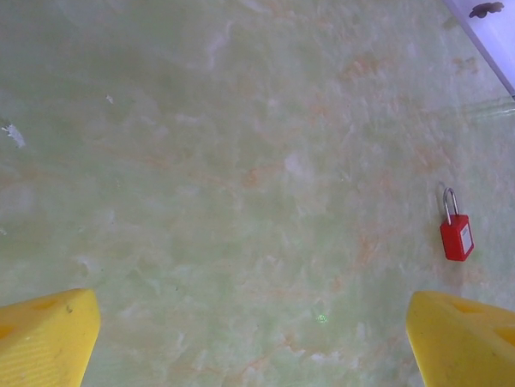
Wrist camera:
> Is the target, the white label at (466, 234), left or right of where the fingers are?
right
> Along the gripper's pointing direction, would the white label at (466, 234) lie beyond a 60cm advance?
no
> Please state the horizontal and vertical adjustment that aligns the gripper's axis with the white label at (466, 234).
26.0cm to the right / 18.4cm down
